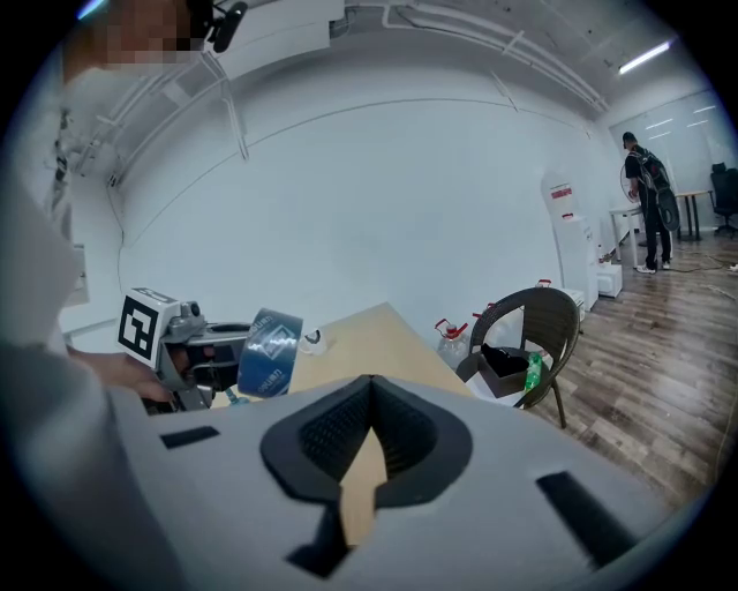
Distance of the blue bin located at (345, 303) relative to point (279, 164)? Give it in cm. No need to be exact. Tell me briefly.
I'd need a view that shows the blue bin, and this one doesn't.
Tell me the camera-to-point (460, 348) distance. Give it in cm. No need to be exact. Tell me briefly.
91 cm or so.
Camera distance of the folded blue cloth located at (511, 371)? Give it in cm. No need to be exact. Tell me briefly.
This photo doesn't show any folded blue cloth.
